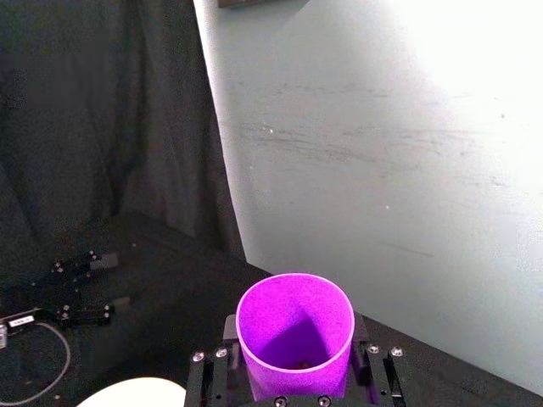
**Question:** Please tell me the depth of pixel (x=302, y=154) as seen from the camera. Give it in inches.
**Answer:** 32.9

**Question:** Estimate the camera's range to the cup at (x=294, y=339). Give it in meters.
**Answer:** 0.167

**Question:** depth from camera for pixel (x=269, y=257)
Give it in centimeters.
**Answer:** 107.4

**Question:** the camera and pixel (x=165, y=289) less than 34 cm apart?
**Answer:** No

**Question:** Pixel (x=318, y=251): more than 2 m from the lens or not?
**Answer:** No

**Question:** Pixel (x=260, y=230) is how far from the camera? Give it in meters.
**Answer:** 1.050

